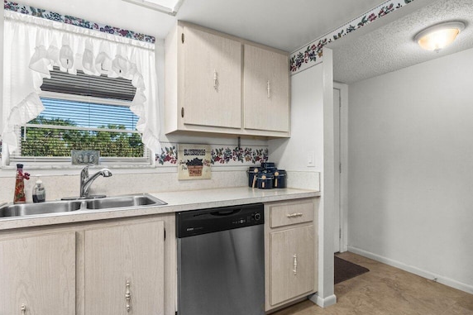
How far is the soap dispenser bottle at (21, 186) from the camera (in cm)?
155.9
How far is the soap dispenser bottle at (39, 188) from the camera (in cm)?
159.0
